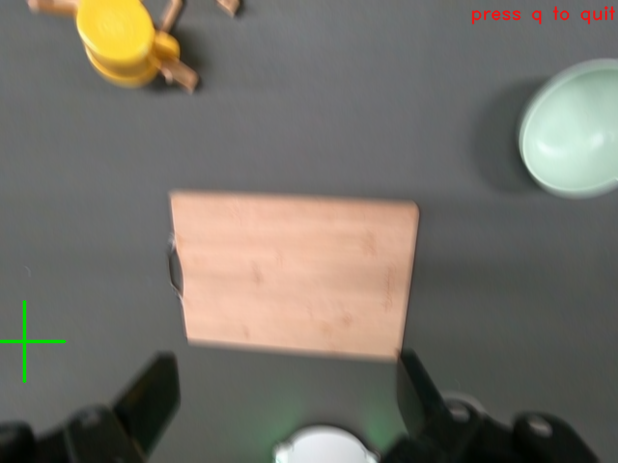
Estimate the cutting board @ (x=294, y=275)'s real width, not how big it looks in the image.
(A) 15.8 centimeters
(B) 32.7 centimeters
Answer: (B)
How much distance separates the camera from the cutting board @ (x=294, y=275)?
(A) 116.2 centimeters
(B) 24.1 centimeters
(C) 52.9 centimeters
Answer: (C)
